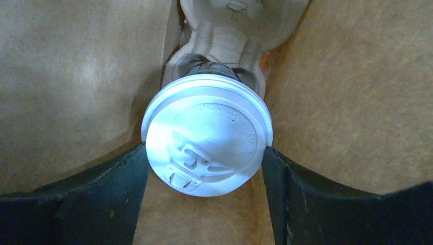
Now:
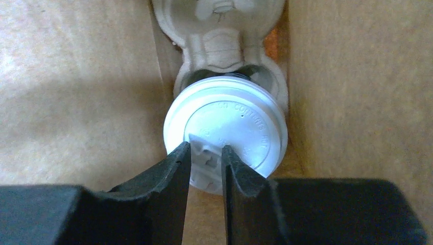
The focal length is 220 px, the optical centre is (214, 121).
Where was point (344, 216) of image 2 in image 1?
on the gripper
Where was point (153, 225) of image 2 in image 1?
on the gripper
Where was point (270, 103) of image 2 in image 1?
[264, 114]
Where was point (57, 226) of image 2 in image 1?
on the gripper
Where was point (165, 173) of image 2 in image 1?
on the gripper
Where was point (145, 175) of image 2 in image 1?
on the gripper
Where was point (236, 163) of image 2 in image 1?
on the gripper
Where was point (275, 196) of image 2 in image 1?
on the gripper
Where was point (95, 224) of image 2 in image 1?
on the gripper
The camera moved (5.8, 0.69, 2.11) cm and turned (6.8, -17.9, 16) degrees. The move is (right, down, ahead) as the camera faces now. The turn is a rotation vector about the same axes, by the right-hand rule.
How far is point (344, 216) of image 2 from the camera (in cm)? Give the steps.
In image 1: it moves with the camera, so can't triangulate
Depth by eye ≈ 3.1 cm
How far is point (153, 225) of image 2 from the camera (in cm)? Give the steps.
In image 1: it moves with the camera, so can't triangulate
Depth by eye ≈ 6.9 cm
